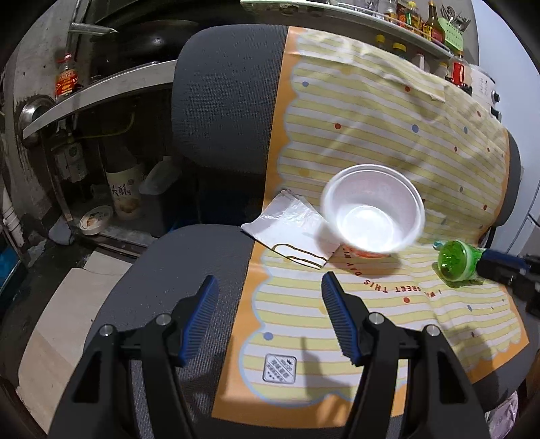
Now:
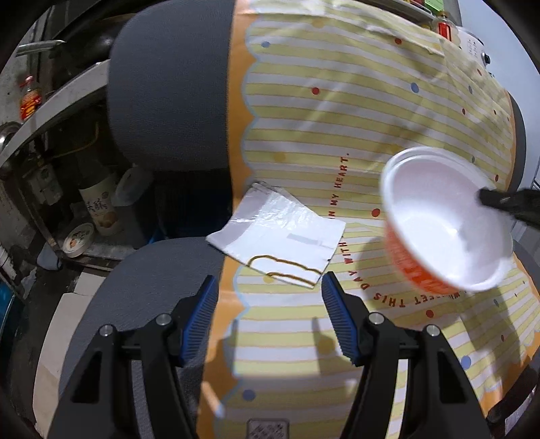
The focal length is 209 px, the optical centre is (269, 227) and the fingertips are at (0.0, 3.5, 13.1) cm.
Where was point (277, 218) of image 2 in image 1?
[296, 219]
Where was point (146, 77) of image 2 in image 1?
[206, 89]
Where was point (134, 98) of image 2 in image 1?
[195, 104]
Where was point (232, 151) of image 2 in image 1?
[270, 163]
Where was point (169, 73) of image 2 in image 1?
[227, 91]
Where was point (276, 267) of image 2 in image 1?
[293, 253]
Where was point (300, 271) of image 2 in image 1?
[311, 257]
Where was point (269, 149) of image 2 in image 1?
[298, 165]
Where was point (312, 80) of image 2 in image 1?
[336, 118]
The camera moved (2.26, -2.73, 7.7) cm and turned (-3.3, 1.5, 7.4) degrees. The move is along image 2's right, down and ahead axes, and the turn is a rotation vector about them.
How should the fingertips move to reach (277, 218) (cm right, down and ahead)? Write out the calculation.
Match in image 1: (296, 219)
Lens distortion: small
With the camera's turn undone = (296, 219) rotated by (3.3, -1.5, -7.4) degrees = (289, 204)
Shift in y = 204 − 218 = -14 px
Pixels from centre = 204 − 227 = -23 px
Depth = (focal length × move down − pixels from centre × move ahead) / shift = (209 × (-2.73) − (-23) × 7.7) / (-14) = (-570.57 − (-177.1)) / (-14) = -393.47 / (-14) = 28.1 cm
Right of the camera = (x − centre x) × depth / focal length = (277 − 269) × 28.1 / 209 = 1.1 cm
Down from the camera = (y − centre y) × depth / focal length = (218 − 227) × 28.1 / 209 = -1.2 cm
Offset = (right, down, depth) − fingertips = (1.1, -1.2, 28.1) − (0.0, 3.5, 13.1) = (1.1, -4.7, 15.0) cm
Would closing now pinch that exact spot? no
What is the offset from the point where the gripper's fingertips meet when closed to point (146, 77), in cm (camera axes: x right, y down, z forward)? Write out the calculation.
Match in image 1: (206, 89)
Lens distortion: too large to triangulate
Estimated depth ≈ 17.0 cm
Right of the camera ≈ -14.9 cm
Down from the camera ≈ -18.2 cm
Offset = (right, down, depth) − fingertips = (-14.9, -18.2, 17.0) − (0.0, 3.5, 13.1) = (-14.9, -21.7, 3.9) cm
Would closing now pinch that exact spot? no
